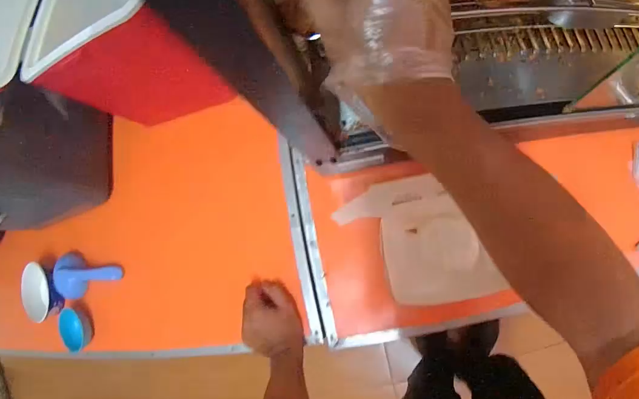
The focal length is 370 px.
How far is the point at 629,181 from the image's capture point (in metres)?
0.476

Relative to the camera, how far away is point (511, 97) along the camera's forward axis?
40.2 cm

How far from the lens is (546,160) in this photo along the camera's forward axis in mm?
543

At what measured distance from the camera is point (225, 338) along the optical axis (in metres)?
0.621

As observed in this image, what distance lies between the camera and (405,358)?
1.332 m

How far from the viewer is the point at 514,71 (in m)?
0.414

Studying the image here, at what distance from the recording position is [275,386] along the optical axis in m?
0.452
